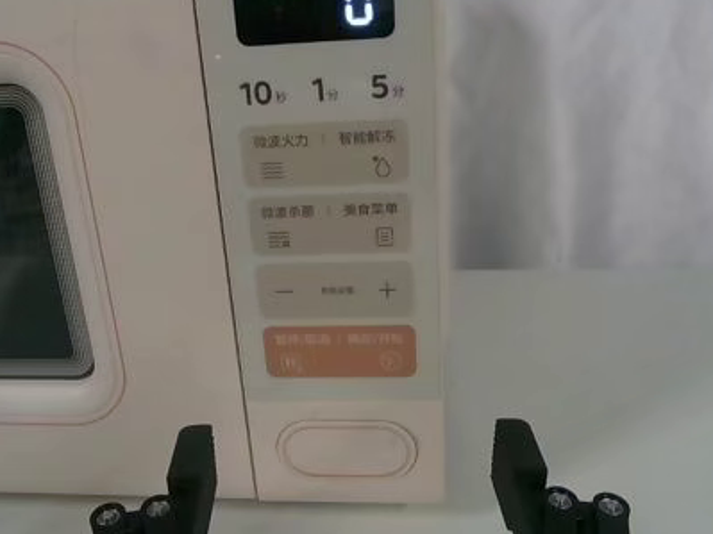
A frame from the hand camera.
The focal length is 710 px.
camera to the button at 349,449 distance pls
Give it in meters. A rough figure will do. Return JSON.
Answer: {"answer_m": 0.29}
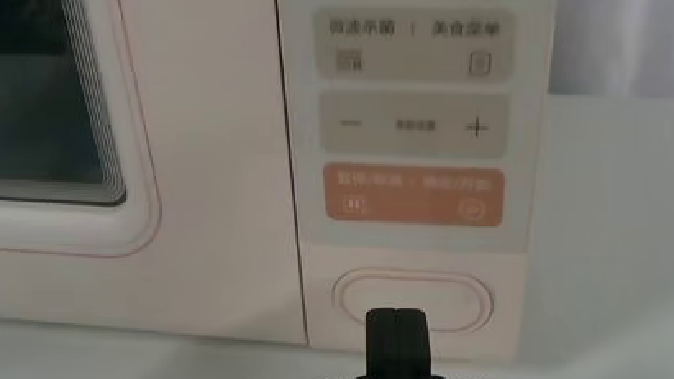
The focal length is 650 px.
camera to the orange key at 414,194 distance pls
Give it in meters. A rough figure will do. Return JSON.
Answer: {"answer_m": 0.21}
